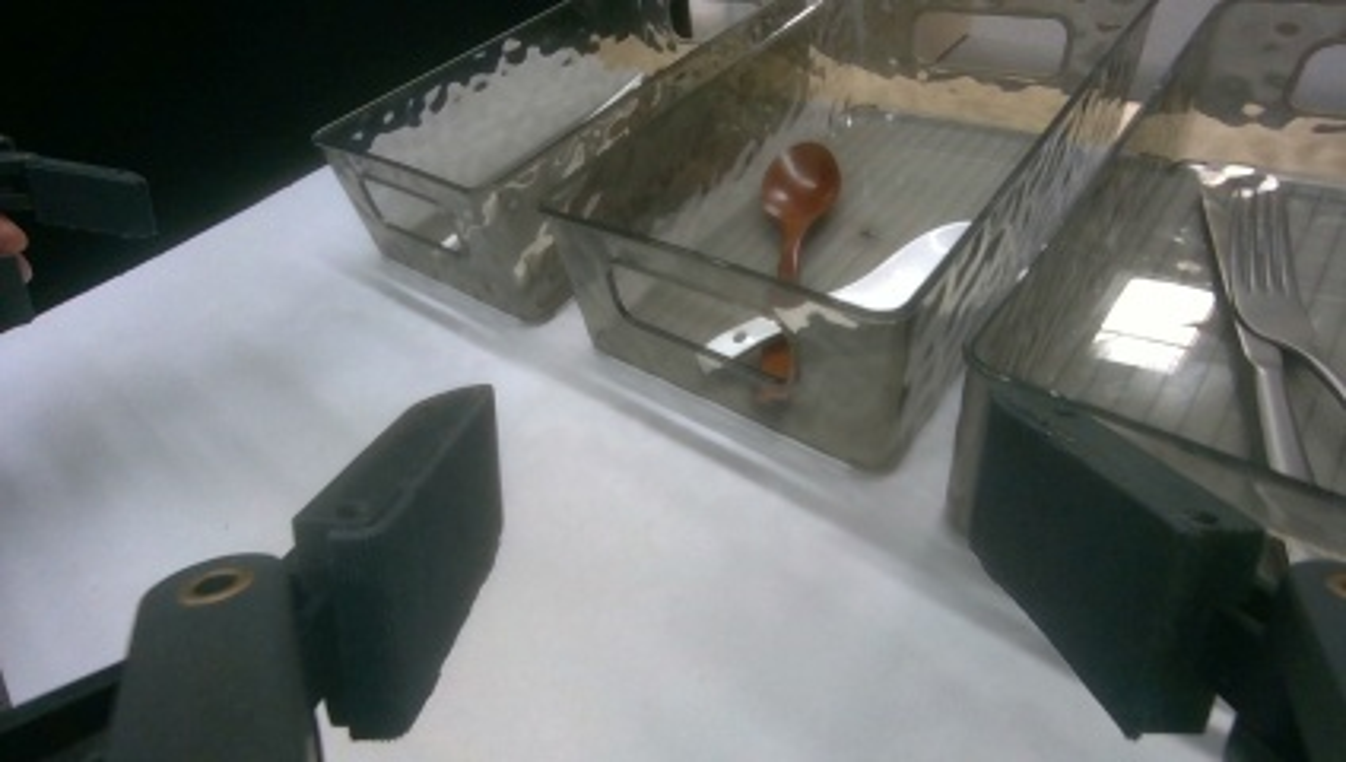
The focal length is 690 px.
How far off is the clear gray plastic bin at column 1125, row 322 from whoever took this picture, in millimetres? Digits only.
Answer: 273
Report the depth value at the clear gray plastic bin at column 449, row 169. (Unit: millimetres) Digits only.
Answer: 439
